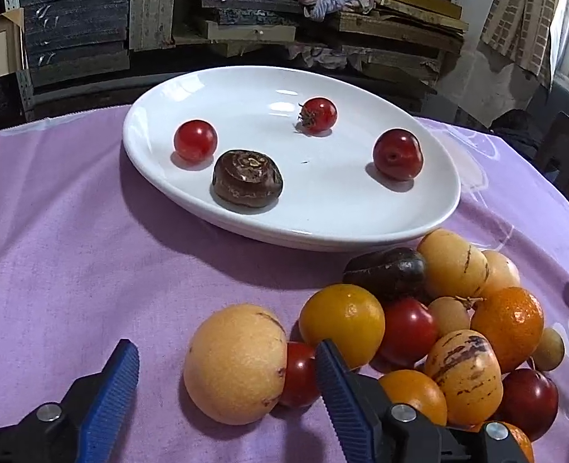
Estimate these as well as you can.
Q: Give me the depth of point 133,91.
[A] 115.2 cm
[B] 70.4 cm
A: [A] 115.2 cm
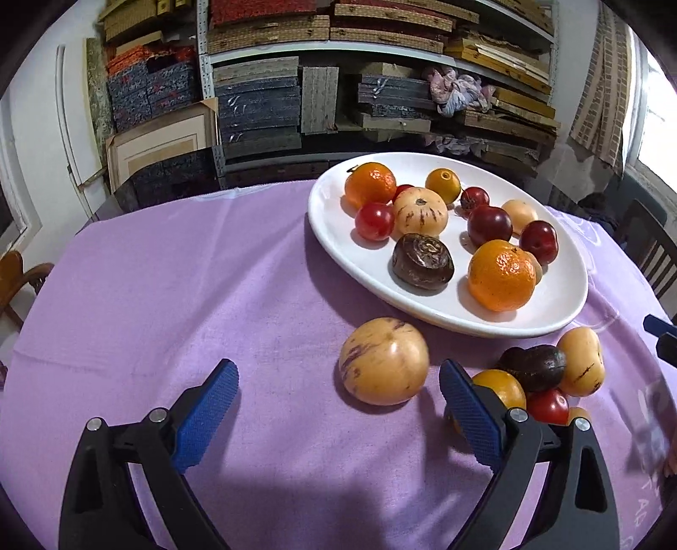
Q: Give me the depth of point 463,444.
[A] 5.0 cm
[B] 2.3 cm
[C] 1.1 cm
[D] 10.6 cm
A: [D] 10.6 cm
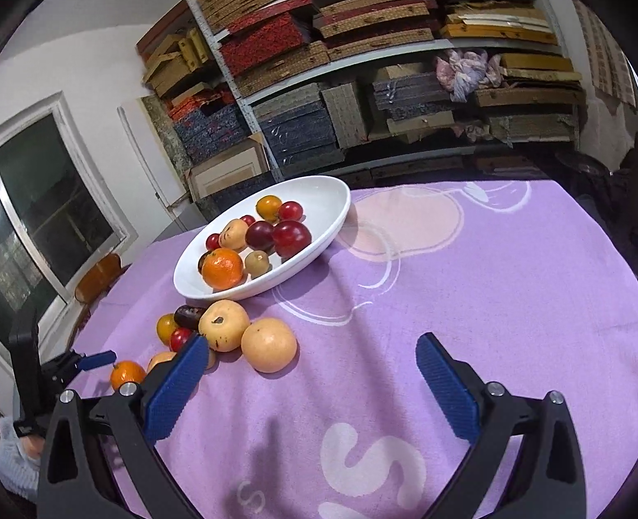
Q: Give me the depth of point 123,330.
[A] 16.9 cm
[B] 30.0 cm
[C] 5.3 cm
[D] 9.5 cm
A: [B] 30.0 cm
